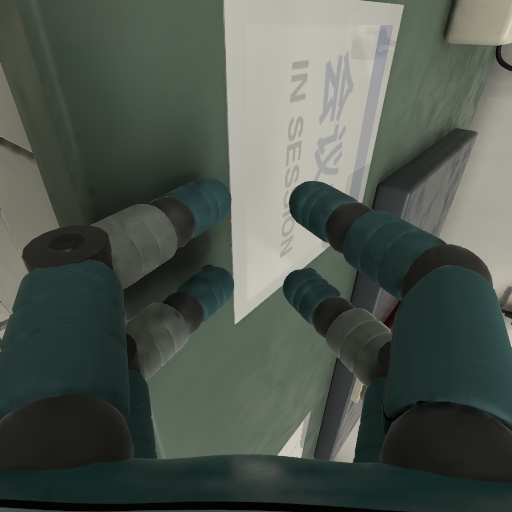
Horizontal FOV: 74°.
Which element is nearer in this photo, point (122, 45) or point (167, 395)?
point (122, 45)

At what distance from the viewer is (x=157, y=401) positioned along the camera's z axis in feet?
0.53

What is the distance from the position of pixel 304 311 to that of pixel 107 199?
76 mm

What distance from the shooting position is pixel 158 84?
0.10 m

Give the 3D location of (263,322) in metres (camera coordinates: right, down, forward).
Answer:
(0.005, 0.044, 0.220)

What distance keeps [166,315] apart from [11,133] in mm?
119

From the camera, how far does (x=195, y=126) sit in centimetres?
11.8

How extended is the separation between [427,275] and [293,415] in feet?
1.13

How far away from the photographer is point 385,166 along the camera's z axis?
0.961 feet

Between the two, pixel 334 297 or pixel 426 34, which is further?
pixel 426 34

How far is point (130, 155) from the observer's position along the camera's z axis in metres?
0.10

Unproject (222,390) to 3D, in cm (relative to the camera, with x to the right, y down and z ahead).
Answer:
(-2.1, 8.4, 21.1)

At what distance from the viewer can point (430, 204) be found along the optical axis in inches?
14.31

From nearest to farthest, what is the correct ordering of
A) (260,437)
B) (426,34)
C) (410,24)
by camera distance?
(410,24)
(426,34)
(260,437)

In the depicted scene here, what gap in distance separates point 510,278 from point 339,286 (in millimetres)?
480

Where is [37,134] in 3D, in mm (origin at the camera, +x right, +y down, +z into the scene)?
(-63, -35, 96)

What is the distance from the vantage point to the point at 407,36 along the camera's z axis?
227 millimetres

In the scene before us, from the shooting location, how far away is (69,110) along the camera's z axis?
85mm

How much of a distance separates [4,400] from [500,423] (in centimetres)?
6.5

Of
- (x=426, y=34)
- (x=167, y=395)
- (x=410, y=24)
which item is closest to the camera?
(x=167, y=395)

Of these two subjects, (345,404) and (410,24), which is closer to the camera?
(410,24)

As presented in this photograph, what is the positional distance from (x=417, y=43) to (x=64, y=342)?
0.29m

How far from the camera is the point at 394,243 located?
8.2 cm
